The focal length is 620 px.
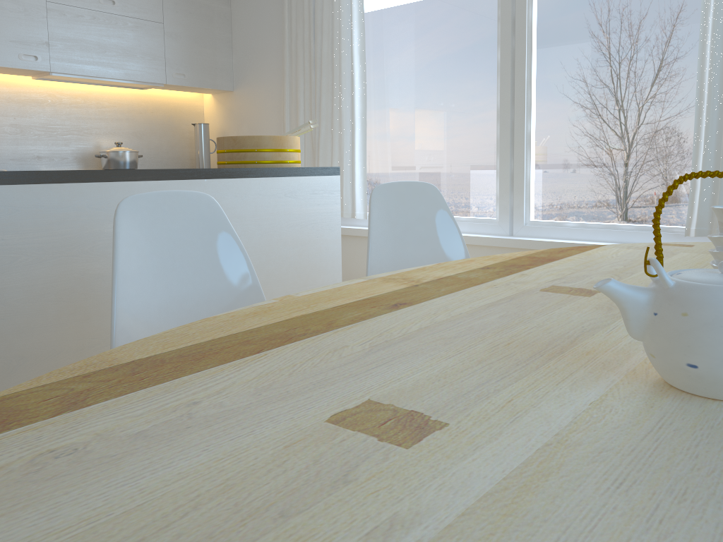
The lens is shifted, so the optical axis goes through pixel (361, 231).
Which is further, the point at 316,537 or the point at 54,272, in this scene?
the point at 54,272

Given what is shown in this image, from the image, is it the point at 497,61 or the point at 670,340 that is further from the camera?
the point at 497,61

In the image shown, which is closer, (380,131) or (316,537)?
(316,537)

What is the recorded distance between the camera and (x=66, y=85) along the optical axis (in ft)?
14.0

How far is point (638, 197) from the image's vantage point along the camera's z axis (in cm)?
312

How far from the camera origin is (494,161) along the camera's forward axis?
360cm

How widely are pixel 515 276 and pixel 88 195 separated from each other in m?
1.39

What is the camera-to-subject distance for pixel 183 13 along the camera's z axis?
448 cm

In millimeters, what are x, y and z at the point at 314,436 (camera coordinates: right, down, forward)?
(-39, 168, 513)

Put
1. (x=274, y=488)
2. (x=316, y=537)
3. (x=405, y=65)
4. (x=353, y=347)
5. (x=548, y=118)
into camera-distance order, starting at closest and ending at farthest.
(x=316, y=537) < (x=274, y=488) < (x=353, y=347) < (x=548, y=118) < (x=405, y=65)

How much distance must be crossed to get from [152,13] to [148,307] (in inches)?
140

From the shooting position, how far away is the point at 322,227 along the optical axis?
2.80 meters

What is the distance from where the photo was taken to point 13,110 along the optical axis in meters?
4.01

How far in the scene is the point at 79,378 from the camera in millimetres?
664

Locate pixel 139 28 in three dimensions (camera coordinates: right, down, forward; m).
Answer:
(-1.50, -1.37, 4.23)

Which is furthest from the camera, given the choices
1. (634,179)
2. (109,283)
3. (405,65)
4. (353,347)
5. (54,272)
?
(405,65)

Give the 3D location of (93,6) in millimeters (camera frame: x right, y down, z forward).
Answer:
(-1706, -1432, 3978)

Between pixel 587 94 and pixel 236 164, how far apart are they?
1.84 metres

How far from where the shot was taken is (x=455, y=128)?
375cm

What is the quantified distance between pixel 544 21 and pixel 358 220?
1713mm

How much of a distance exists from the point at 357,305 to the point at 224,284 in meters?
0.57

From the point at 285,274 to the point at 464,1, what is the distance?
2037mm

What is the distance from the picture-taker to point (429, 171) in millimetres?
3891
